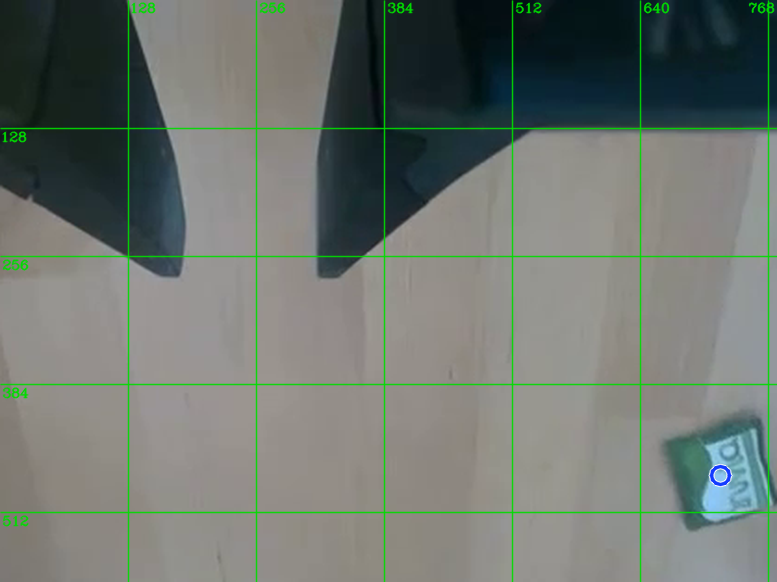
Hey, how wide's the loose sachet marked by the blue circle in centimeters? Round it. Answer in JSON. {"answer_cm": 4}
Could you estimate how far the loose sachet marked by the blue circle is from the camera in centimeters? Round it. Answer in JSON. {"answer_cm": 26}
